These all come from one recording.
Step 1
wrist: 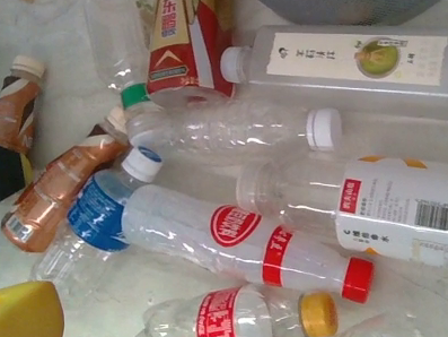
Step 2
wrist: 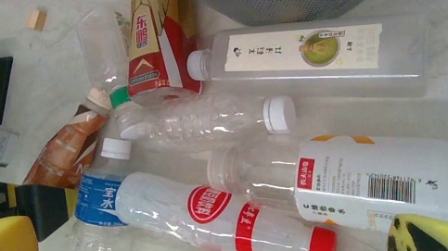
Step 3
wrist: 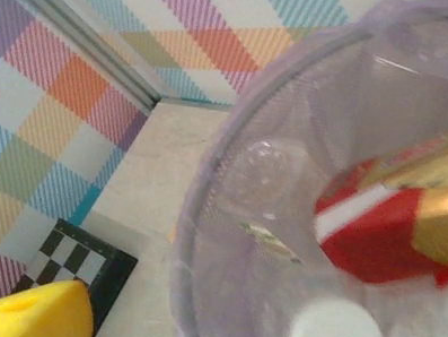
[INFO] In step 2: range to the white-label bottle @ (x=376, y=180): 23.1 cm
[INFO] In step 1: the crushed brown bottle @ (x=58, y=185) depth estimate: 41.3 cm
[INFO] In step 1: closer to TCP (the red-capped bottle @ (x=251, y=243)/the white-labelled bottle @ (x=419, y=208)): the white-labelled bottle
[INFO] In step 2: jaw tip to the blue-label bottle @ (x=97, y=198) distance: 30.5 cm
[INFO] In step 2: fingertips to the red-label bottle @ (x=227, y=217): 22.3 cm
